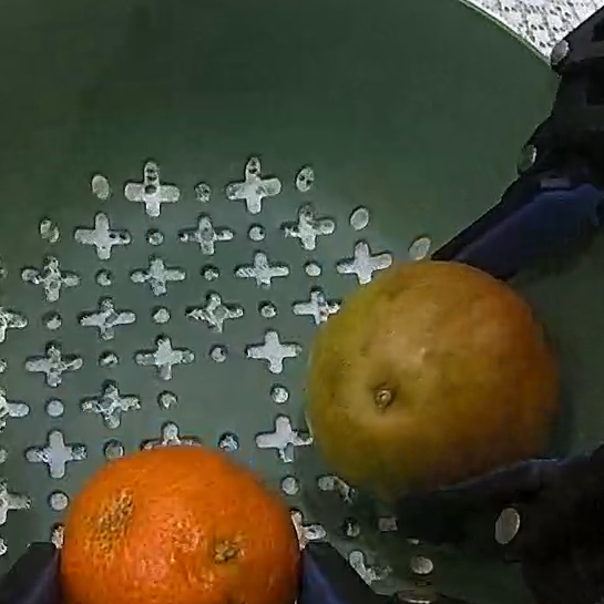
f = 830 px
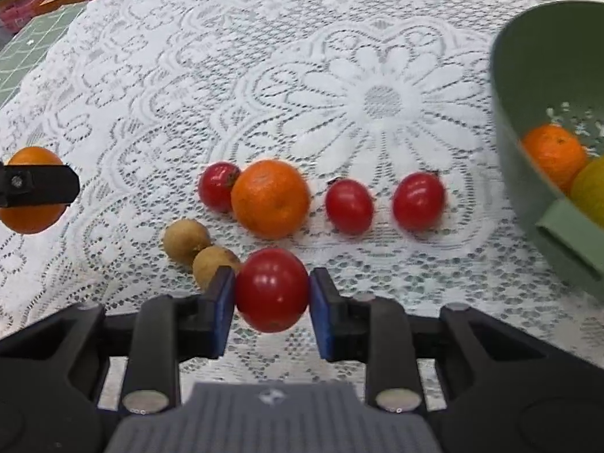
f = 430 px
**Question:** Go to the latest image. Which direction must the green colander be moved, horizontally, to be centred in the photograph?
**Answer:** left

